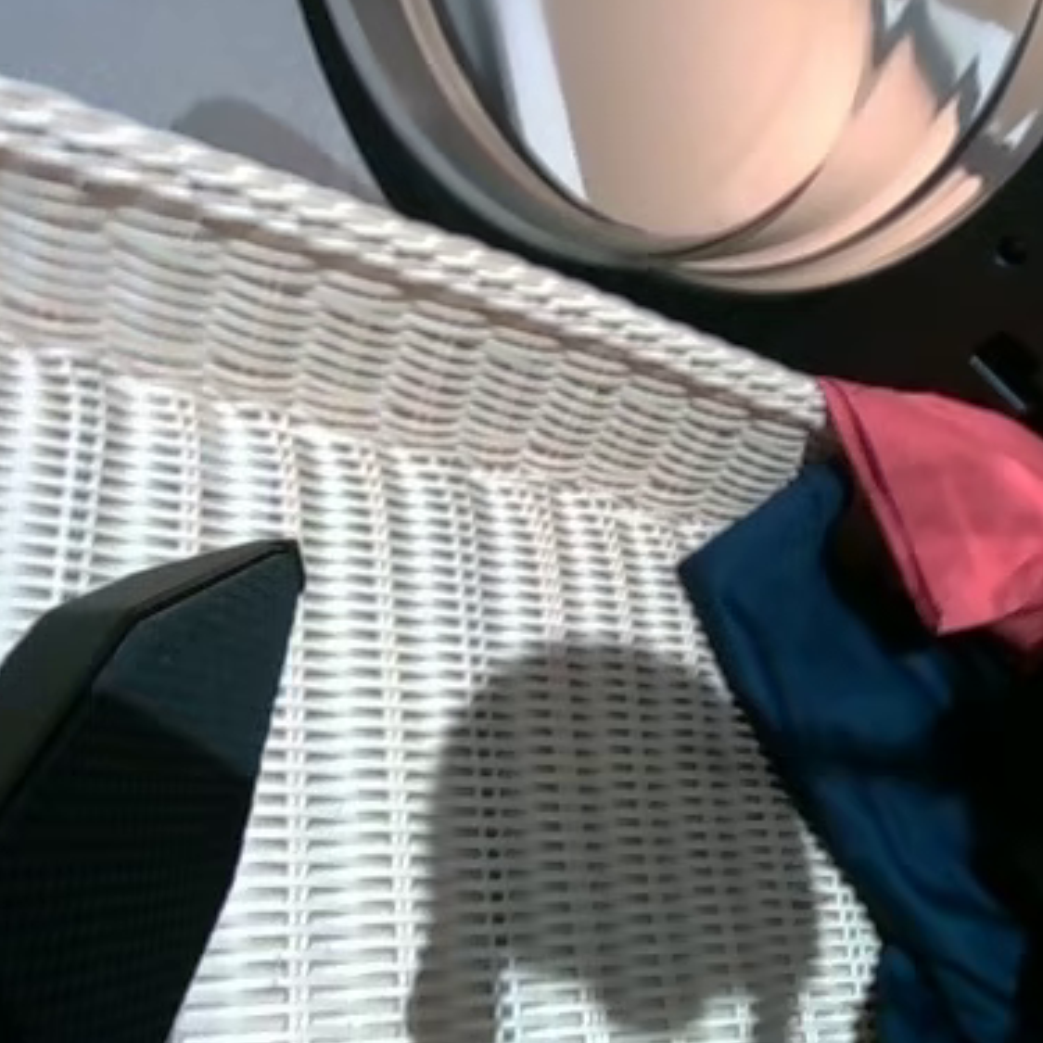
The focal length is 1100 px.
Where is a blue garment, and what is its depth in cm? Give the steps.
Pixel: (860, 721)
Endpoints: (790, 486), (1011, 1039)
Size in the image = √((1011 - 790)² + (1039 - 486)²) = 596 px
Physical size ≈ 18.3 cm
Depth = focal length × physical size / size in the image = 1100 × 18.3 / 596 = 33.8 cm
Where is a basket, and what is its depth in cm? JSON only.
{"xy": [76, 346], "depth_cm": 27.5}
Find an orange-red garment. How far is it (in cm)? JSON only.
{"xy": [1016, 540], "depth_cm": 34.6}
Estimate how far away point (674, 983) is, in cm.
29.3
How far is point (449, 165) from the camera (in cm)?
41.6
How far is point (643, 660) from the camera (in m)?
0.34
